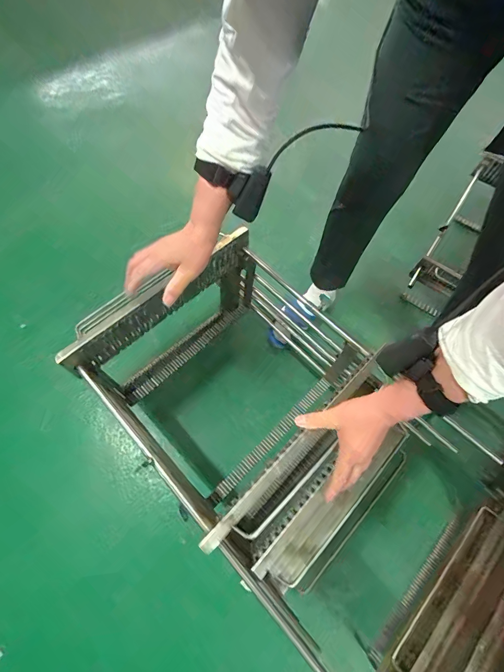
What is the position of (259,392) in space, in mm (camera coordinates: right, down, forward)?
(22, 161, 939)

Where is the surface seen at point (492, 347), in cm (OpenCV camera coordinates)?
(23.5, 1.1, 31.9)

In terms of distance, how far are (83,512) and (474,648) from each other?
866mm

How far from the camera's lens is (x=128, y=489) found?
84.5 cm

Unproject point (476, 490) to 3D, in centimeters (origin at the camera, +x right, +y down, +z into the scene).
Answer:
(58.4, 40.3, 85.0)

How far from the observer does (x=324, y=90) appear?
1.740 ft

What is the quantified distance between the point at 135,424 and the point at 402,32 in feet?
2.63

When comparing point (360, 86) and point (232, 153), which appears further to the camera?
point (360, 86)

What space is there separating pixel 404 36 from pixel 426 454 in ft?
3.05

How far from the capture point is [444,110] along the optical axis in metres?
0.55

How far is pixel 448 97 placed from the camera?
53.5cm

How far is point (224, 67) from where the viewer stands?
0.38m

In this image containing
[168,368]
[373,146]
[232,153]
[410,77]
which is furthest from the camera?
[168,368]

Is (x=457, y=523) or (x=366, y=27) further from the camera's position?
(x=457, y=523)

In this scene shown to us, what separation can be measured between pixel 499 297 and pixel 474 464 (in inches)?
30.05

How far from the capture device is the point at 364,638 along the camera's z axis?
71.6cm

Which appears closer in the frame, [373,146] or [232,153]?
[232,153]

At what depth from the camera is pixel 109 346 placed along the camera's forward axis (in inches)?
23.60

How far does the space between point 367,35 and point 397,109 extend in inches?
4.69

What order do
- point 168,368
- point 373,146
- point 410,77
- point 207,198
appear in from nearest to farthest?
point 207,198 → point 410,77 → point 373,146 → point 168,368

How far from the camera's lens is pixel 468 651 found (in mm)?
532

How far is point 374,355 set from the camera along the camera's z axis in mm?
553

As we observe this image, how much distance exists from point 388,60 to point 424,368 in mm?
507
